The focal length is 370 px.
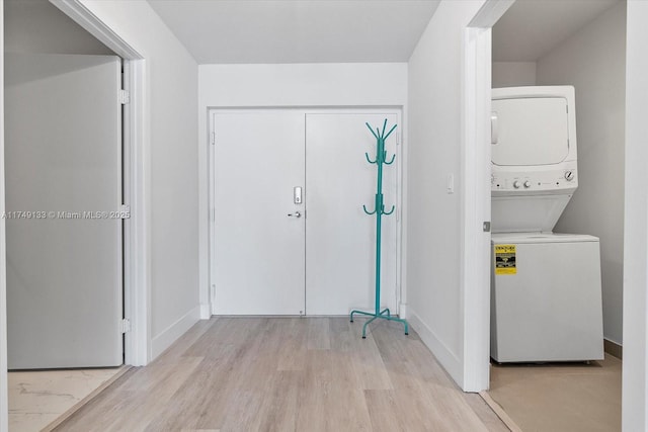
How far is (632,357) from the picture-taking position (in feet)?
3.21

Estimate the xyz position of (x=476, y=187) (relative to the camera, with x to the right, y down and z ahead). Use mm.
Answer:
(796, -148, 1923)

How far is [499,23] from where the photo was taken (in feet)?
8.76

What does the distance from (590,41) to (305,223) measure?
2616mm

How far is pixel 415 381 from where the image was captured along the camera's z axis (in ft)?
6.81

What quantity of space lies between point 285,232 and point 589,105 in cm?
261

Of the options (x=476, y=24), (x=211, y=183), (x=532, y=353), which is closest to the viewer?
(x=476, y=24)

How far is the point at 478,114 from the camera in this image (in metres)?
1.92

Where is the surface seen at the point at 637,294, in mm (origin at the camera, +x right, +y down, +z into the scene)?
(817, 206, 959)

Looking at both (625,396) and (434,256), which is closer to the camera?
(625,396)

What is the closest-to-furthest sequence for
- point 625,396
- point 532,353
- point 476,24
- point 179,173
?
point 625,396 < point 476,24 < point 532,353 < point 179,173

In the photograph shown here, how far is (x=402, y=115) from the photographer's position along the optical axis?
3.34 meters

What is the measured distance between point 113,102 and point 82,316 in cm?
129

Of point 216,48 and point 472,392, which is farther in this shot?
point 216,48

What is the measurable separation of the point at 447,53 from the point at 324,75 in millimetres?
1308

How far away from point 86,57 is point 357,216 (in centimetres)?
229

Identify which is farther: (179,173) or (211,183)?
(211,183)

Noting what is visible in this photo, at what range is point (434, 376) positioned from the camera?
2.14 meters

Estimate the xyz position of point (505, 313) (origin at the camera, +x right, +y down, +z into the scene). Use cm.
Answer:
(110, 59, 223)

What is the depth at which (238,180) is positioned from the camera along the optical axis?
3389 millimetres

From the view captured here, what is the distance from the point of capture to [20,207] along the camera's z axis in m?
2.14

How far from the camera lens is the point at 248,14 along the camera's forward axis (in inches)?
98.3

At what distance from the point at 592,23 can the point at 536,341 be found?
7.58ft
